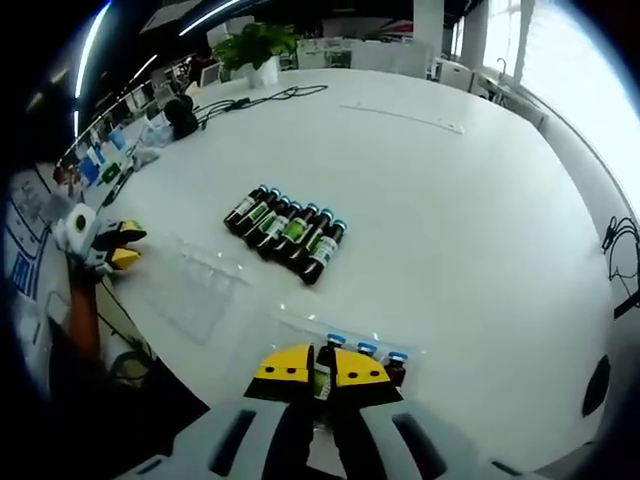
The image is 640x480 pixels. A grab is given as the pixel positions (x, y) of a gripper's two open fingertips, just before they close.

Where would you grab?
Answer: [[248, 253], [303, 205]]

